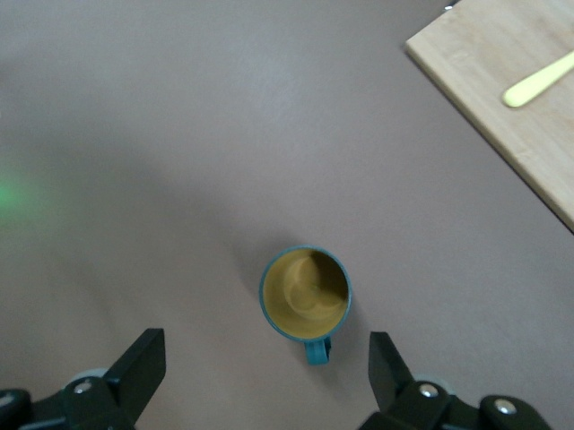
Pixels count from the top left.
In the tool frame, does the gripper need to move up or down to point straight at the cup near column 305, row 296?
down

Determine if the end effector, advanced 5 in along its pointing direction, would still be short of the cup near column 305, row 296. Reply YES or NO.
YES

